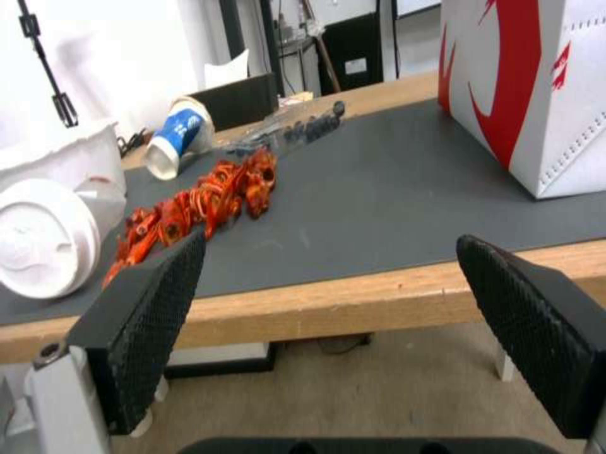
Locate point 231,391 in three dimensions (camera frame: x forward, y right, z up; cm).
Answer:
(118.8, -29.0, -47.5)

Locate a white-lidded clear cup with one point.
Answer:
(47, 237)

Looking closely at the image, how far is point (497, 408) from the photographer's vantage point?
0.953 metres

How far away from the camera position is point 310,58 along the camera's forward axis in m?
2.329

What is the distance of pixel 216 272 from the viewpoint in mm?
272

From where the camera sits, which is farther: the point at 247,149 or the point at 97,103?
the point at 97,103

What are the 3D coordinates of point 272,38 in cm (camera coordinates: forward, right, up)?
(127.8, -14.0, 60.6)

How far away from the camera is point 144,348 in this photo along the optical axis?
0.078m

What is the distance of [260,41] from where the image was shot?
47.07 inches

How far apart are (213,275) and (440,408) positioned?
0.975 metres

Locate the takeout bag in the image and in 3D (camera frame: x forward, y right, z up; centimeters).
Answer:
(536, 87), at (22.4, 17.1, 7.9)

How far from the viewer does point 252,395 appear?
3.805 feet

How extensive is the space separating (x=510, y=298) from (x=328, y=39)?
278.5 centimetres

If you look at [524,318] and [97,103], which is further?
[97,103]

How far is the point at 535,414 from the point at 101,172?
3.954ft

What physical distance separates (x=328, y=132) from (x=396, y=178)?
21.9cm

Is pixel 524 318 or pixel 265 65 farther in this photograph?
pixel 265 65

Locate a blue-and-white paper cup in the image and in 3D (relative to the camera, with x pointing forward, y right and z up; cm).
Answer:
(176,135), at (50.6, -21.5, 11.8)

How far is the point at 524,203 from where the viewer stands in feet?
0.794

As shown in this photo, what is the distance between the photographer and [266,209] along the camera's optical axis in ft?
1.125
